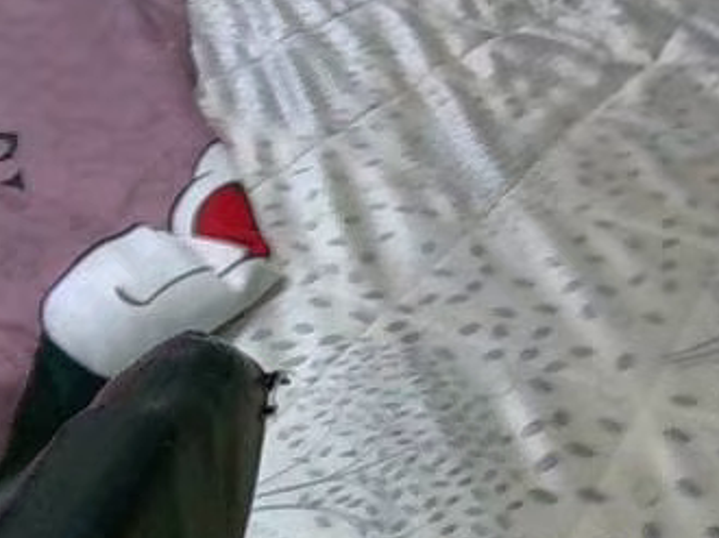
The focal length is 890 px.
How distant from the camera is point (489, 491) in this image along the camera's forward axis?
0.26 m

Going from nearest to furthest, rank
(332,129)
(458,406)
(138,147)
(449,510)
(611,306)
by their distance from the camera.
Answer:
(449,510), (458,406), (611,306), (138,147), (332,129)

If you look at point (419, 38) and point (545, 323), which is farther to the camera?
point (419, 38)

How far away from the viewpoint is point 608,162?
1.389 ft

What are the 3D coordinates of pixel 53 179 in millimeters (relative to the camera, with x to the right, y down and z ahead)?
(-115, -33, 366)

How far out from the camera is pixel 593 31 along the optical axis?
0.57 m

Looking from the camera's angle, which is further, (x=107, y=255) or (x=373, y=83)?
(x=373, y=83)

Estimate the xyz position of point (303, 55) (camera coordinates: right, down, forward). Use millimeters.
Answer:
(-30, -123, 541)

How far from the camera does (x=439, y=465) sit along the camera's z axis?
0.875 feet

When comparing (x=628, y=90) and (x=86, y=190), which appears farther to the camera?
(x=628, y=90)

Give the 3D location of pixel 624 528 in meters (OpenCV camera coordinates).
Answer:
(0.076, 0.074, 0.244)

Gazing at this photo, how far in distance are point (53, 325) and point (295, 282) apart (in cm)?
9.4

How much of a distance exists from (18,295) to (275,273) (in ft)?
0.29

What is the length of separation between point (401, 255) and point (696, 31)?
32.3 centimetres

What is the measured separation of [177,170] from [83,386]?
11.3 cm

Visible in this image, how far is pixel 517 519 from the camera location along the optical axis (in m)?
0.25

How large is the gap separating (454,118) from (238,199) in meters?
0.15

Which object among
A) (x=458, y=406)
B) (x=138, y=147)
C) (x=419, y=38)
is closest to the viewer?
(x=458, y=406)

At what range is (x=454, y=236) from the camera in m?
0.38

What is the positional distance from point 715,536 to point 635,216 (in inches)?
6.93

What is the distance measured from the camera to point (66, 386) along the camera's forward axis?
0.28 metres

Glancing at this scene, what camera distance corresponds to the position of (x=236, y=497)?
93mm

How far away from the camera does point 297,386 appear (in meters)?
0.30
